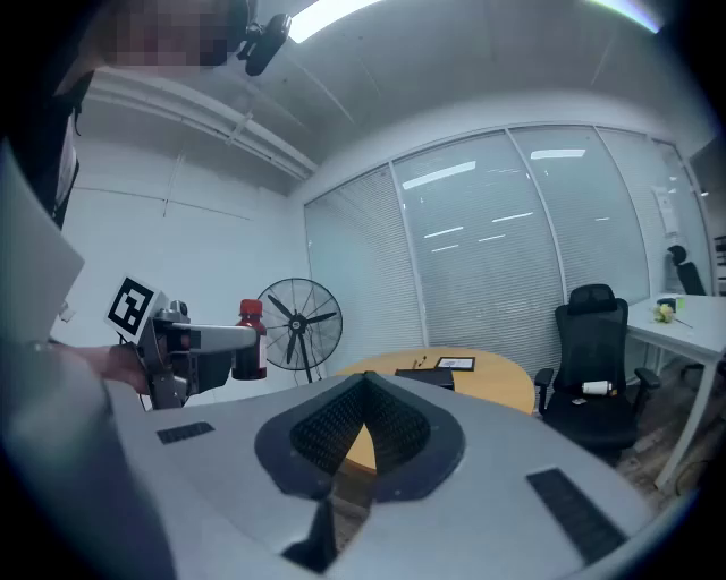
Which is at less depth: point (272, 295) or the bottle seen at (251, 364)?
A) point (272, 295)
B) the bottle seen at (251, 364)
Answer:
B
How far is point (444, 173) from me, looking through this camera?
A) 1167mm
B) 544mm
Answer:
A
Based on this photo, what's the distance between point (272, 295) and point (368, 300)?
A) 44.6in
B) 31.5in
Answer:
B
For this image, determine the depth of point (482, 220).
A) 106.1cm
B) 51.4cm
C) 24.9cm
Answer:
A
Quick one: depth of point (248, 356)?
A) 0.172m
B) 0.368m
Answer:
A
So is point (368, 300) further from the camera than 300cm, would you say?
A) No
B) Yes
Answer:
A
